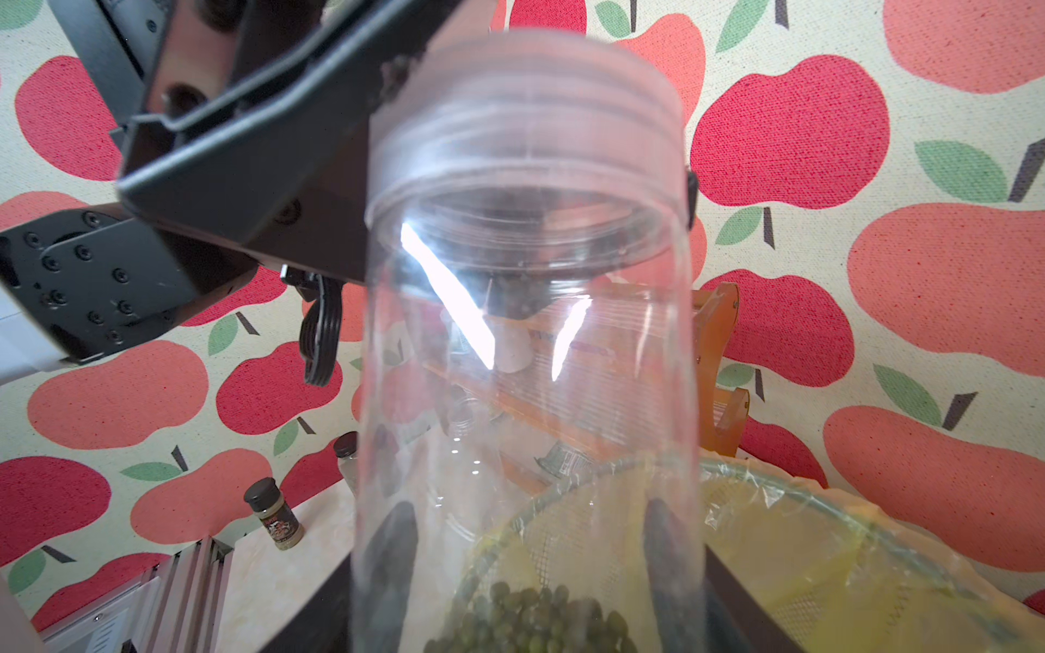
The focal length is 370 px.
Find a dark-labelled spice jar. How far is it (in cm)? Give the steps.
Pixel: (263, 495)
Edge pixels: (255, 483), (293, 545)
Size in the image = √((293 - 255)² + (545 - 483)²) = 73 px
Actual size ≈ 11.2 cm
Distance from the camera = focal length × actual size / size in the image = 370 × 11.2 / 73 = 56.8 cm
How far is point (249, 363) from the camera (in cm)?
61.2
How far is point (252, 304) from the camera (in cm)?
59.4
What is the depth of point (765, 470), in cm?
19.7
